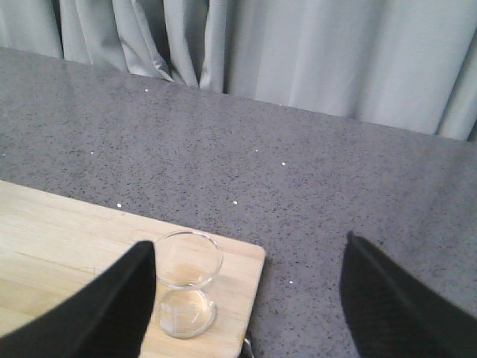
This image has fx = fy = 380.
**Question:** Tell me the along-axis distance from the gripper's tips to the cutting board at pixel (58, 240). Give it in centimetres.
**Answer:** 19

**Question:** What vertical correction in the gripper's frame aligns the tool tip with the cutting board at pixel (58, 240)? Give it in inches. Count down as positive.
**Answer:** 4

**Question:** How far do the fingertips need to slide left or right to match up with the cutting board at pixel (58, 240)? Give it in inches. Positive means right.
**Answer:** -6

